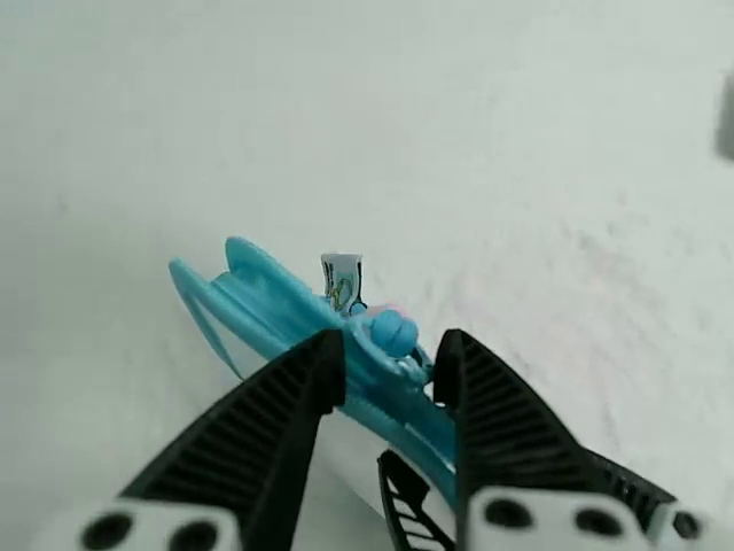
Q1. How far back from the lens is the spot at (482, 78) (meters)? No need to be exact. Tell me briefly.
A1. Somewhere near 0.38 m.

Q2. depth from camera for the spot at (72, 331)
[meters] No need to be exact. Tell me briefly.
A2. Around 0.34 m.

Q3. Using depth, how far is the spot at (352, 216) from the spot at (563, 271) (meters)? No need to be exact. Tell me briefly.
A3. Around 0.15 m.

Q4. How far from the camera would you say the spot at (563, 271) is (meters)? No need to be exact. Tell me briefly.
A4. Approximately 0.35 m.

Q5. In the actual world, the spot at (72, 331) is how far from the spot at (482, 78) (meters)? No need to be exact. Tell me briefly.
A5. Close to 0.33 m.

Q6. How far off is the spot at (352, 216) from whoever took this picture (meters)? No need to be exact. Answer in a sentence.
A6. I'd estimate 0.36 m.

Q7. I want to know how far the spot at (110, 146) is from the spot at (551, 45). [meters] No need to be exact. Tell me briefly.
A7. About 0.33 m.

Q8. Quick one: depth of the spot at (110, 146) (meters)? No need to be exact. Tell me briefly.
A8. Maybe 0.37 m.

